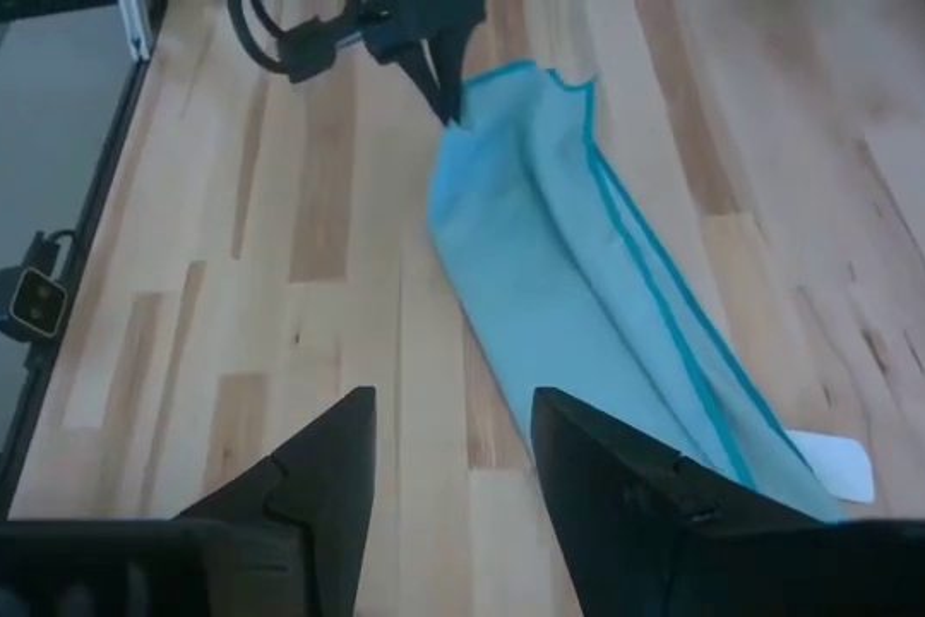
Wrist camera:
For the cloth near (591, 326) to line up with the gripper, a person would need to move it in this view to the left.
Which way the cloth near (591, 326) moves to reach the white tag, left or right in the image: right.
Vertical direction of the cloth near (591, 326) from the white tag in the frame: up
